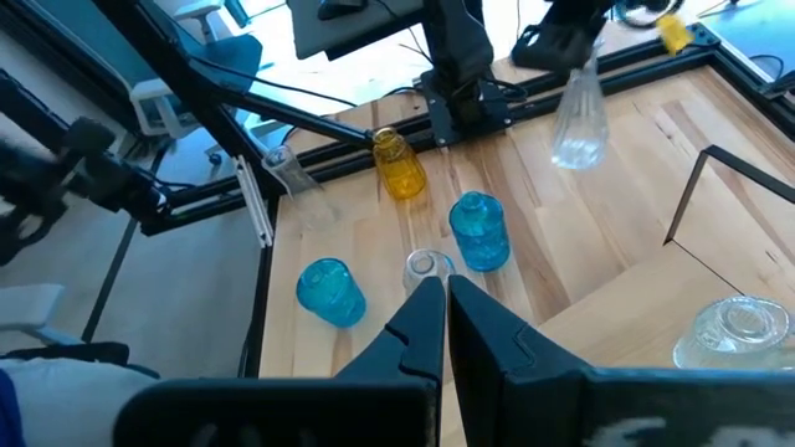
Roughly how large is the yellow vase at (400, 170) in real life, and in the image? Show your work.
Actual span ~ 11.4 cm
Edge pixels: (380, 129), (413, 196)
Span in pixels = sqrt((413 - 380)**2 + (196 - 129)**2) = 75 px
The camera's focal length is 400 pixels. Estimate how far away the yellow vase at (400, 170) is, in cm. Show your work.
Depth = focal length * actual span / span in pixels = 400 * 11.4 / 75 = 60.8 cm
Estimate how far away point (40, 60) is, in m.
2.358
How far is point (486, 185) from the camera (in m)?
0.600
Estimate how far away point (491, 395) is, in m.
0.064
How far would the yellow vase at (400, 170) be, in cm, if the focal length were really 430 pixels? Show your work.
Depth = focal length * actual span / span in pixels = 430 * 11.4 / 75 = 65.4 cm
